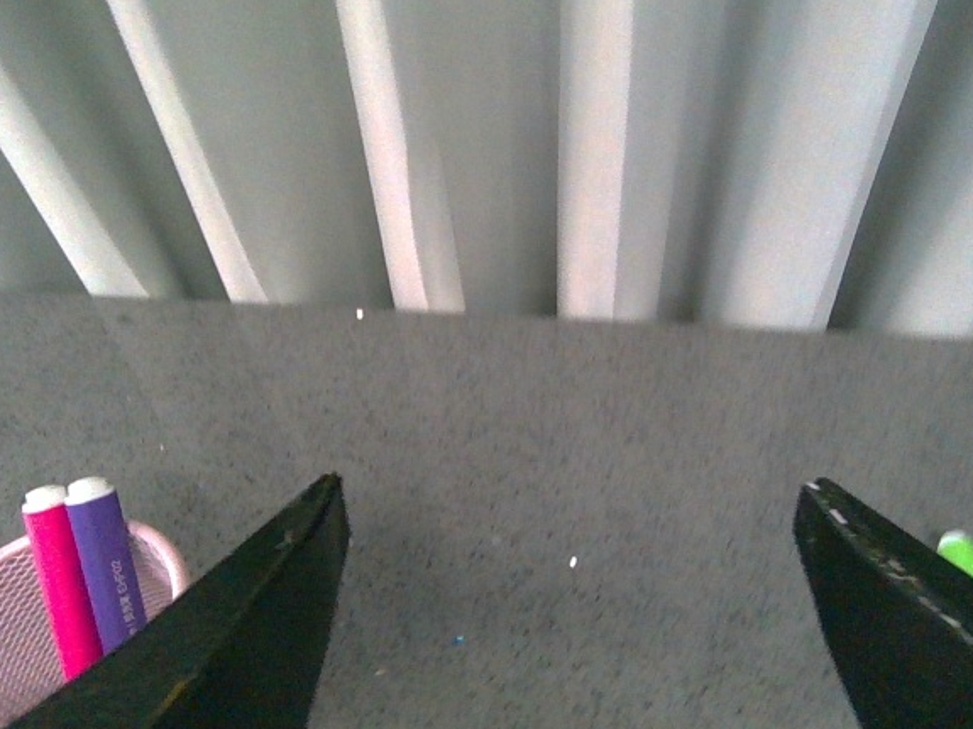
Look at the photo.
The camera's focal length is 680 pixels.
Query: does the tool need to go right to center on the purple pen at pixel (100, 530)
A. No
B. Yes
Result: A.
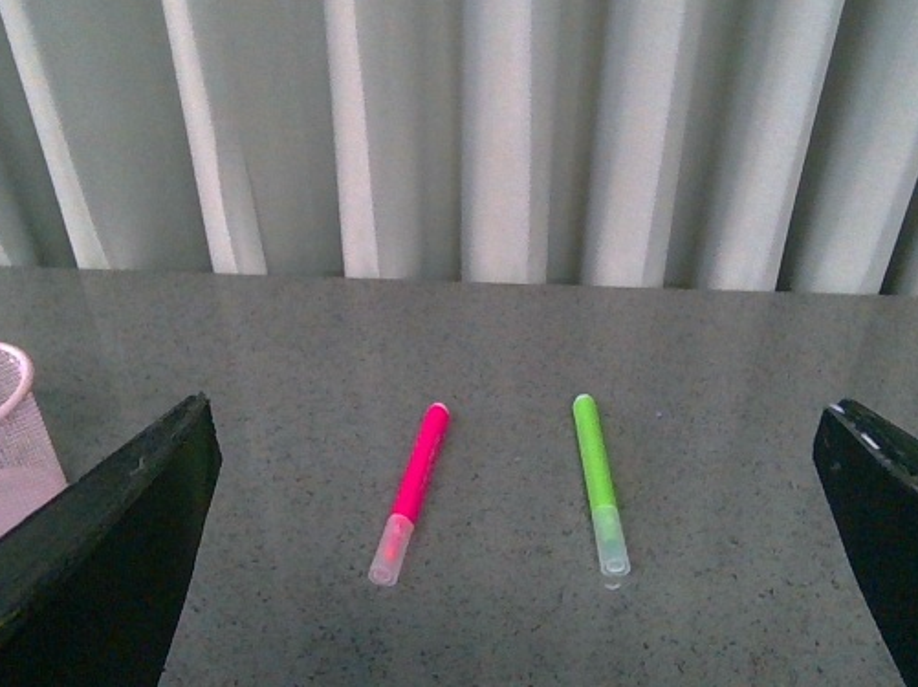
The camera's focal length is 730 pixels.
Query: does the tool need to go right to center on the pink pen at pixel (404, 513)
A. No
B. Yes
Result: A.
